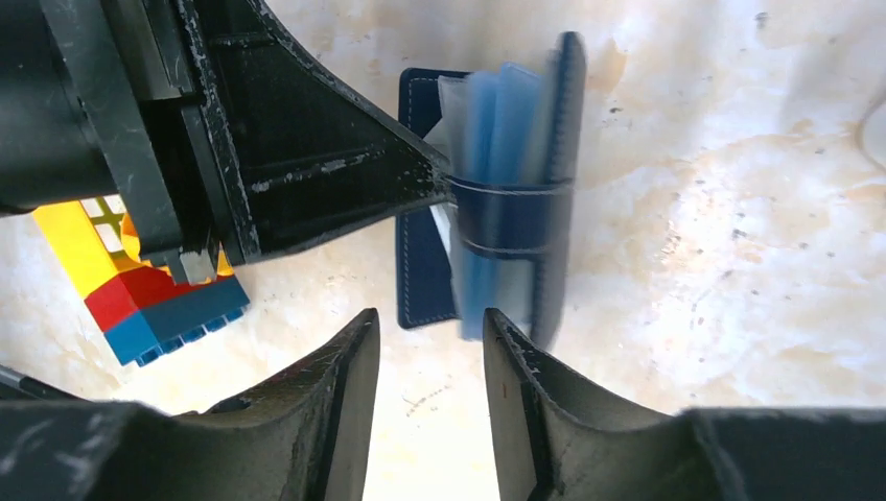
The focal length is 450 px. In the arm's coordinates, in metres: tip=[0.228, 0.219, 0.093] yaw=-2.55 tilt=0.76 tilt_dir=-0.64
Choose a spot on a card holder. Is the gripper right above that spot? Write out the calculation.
Card holder: at (515, 216)
Going straight down, the gripper lands at: (483, 270)
Error right in the image ≈ 0.024 m
Error up in the image ≈ 0.032 m
Image right, in the arm's axes = (cos(yaw), sin(yaw)) = (cos(-2.55), sin(-2.55)) = (-0.830, -0.558)
Image up, in the arm's axes = (-sin(yaw), cos(yaw)) = (0.558, -0.830)
Move = error right × image right + error up × image up = 0.024 × (-0.830, -0.558) + 0.032 × (0.558, -0.830) = (-0.002, -0.040) m
Goal = tip + move = (0.228, 0.219) + (-0.002, -0.040) = (0.226, 0.179) m
Length of the move = √((-0.002)² + (-0.040)²) = 0.040 m
Lined up (within 0.02 m)? 0.040 ≥ 0.02, so no
